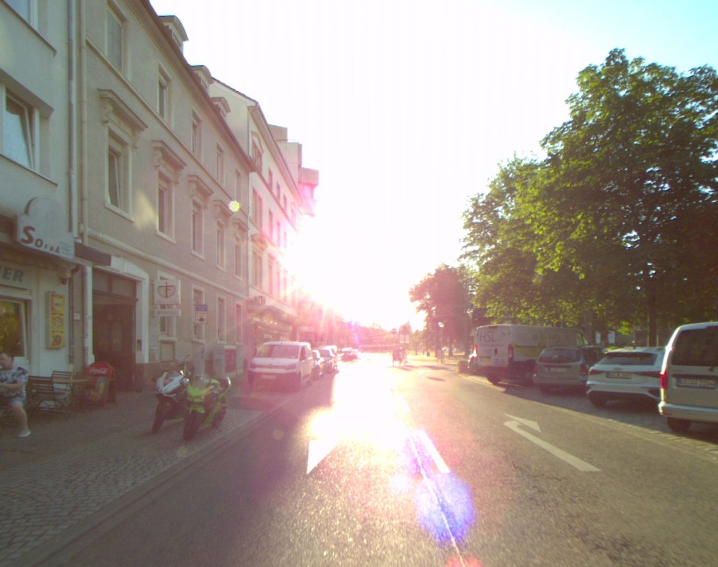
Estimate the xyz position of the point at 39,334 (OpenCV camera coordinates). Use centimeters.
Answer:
(-684, 114, 979)

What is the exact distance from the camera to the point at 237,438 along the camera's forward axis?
8218 mm

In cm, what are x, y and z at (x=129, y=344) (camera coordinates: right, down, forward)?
(-707, 191, 1398)

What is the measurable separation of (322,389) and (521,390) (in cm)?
767

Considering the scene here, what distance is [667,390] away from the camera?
718cm

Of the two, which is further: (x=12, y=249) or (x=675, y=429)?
(x=12, y=249)

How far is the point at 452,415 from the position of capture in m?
10.8

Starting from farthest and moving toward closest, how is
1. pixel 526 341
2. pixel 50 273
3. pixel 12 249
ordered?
pixel 526 341, pixel 50 273, pixel 12 249

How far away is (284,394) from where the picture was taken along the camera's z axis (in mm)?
15819

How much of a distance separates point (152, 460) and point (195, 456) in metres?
0.61

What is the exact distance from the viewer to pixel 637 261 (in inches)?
538

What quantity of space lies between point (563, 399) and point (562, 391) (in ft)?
0.86

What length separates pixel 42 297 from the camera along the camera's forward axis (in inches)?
392

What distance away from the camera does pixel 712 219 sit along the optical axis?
41.2 feet

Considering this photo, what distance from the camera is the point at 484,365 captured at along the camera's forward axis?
17.3m

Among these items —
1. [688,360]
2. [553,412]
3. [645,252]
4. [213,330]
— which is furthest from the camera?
[213,330]

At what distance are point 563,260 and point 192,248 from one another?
1358 cm

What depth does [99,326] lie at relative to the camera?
1411 centimetres

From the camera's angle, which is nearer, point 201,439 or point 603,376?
point 201,439

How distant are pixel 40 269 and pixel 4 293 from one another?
890mm

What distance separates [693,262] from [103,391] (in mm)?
16904

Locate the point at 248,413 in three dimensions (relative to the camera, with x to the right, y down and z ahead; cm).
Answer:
(-279, 331, 1122)

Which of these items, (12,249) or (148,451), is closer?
(148,451)
